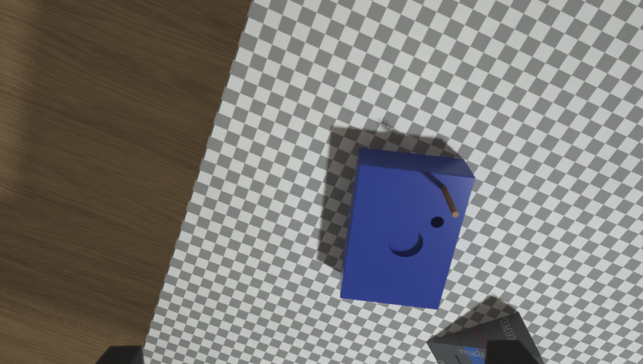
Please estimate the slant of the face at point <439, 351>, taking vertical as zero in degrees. 61
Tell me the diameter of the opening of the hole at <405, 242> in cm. 3
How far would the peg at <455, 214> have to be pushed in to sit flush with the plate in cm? 4
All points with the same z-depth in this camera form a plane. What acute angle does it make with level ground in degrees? 26
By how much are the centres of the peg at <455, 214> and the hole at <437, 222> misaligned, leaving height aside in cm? 3
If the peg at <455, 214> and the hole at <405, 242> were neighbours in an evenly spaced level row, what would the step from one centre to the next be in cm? 6
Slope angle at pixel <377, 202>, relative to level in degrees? 0
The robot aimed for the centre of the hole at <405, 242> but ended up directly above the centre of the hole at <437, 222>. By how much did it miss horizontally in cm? 3
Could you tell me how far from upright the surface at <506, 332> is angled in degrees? 0
